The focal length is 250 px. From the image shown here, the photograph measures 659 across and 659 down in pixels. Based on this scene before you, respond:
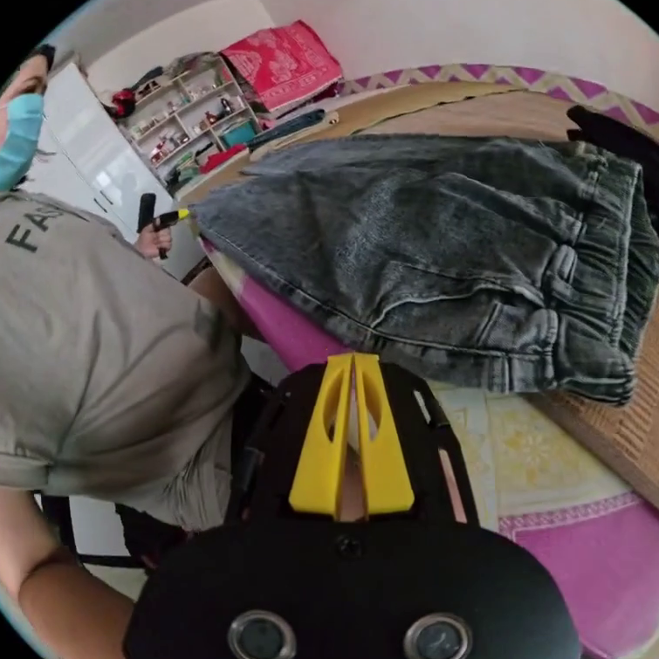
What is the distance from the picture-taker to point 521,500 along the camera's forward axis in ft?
0.453

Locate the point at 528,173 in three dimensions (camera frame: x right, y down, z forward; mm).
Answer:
(298, -259, 269)

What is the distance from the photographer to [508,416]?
182 millimetres

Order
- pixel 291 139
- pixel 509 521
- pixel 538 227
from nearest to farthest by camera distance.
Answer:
pixel 509 521 → pixel 538 227 → pixel 291 139

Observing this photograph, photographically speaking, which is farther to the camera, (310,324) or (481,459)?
(310,324)

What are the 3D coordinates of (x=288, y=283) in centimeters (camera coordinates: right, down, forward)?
(-6.0, -6.7, 36.1)

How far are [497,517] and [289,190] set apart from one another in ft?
2.336

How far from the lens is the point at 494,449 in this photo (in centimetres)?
17.3

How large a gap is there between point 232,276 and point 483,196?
0.462 m

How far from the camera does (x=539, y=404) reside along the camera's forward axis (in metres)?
0.172

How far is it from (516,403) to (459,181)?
0.302 metres

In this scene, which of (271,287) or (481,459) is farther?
(271,287)

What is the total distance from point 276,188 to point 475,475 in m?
0.745

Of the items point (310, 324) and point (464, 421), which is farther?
point (310, 324)

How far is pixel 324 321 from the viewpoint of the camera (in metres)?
0.296

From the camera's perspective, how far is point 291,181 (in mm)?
607

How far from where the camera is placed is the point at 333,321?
28.8cm

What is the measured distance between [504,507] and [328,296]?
0.295 meters

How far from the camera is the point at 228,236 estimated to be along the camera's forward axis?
0.579 metres

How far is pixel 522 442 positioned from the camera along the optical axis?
164 mm

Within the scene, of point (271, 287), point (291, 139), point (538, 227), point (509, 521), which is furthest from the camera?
point (291, 139)

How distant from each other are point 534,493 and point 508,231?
292 millimetres

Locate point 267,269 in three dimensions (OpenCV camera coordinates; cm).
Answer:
(-10.5, -10.2, 41.4)
